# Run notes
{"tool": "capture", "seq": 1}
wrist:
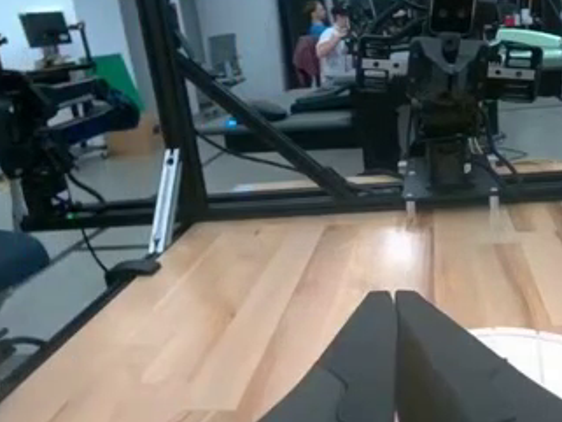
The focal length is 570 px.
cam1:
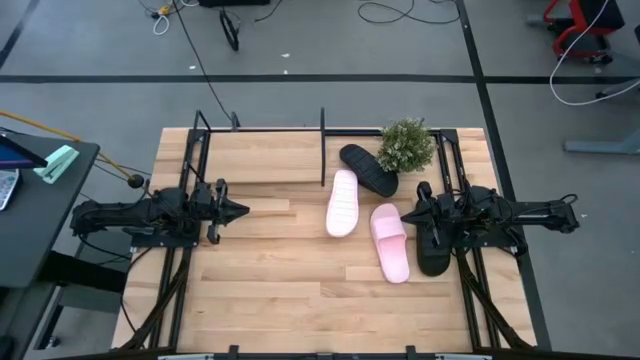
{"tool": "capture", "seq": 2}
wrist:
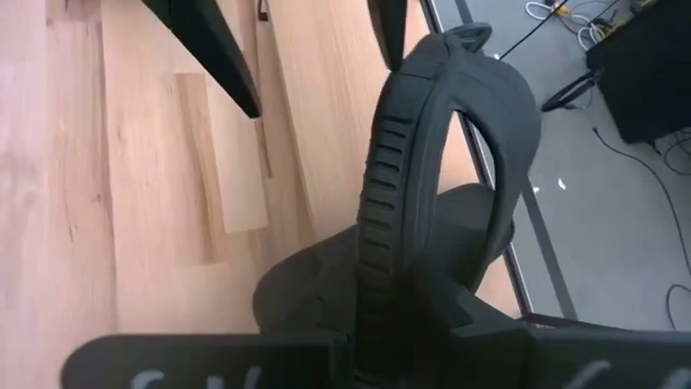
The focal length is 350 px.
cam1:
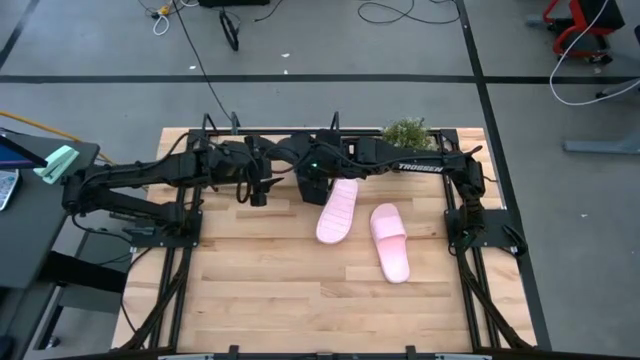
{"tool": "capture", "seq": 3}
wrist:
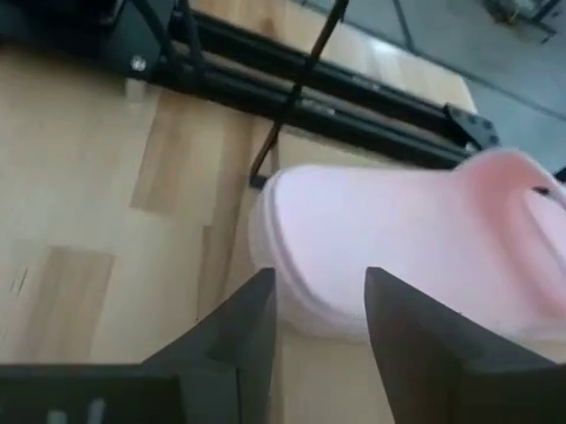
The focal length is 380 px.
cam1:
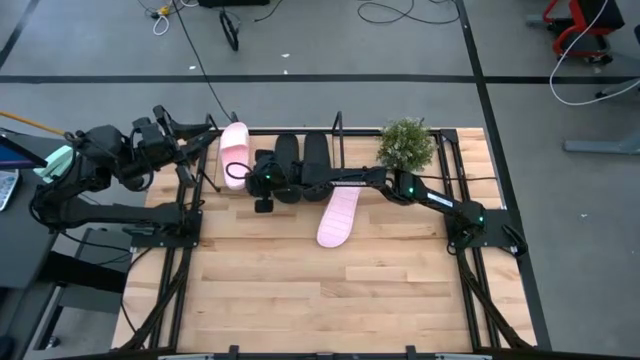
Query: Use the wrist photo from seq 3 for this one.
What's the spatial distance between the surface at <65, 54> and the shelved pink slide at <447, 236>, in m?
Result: 0.24 meters
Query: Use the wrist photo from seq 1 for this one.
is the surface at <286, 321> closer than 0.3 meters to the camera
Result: No
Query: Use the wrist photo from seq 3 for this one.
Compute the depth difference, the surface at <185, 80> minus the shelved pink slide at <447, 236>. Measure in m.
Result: 0.07 meters
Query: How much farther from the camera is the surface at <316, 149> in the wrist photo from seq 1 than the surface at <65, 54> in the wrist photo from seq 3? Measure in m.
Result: 0.93 meters
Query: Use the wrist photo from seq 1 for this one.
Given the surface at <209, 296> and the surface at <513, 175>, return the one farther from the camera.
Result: The surface at <513, 175>
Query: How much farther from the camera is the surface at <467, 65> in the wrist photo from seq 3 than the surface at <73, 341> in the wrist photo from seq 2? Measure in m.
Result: 2.41 meters
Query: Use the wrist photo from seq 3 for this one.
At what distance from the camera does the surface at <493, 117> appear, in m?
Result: 2.40 meters
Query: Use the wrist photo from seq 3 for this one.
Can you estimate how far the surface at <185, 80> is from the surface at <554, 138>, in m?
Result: 3.08 meters
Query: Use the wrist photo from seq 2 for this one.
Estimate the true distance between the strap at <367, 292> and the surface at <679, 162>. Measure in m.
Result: 2.79 meters
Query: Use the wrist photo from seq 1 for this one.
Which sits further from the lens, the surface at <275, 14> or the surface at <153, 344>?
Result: The surface at <275, 14>
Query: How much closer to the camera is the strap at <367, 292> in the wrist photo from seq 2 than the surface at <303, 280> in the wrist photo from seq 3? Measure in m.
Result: 0.07 meters
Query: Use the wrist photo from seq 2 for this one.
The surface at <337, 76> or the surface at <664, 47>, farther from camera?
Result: The surface at <664, 47>
